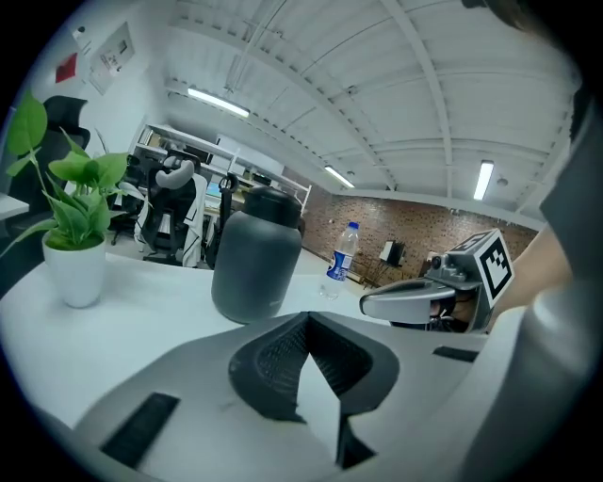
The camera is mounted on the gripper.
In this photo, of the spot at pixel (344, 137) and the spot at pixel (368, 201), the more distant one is the spot at pixel (368, 201).
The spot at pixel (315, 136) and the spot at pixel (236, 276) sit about 3.59 m from each other.
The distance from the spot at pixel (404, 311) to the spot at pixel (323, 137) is 3.60 m.
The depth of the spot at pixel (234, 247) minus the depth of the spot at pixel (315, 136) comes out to -2.64 m.
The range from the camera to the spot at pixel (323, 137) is 2.80 m.
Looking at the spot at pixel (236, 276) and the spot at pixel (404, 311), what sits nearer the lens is the spot at pixel (404, 311).
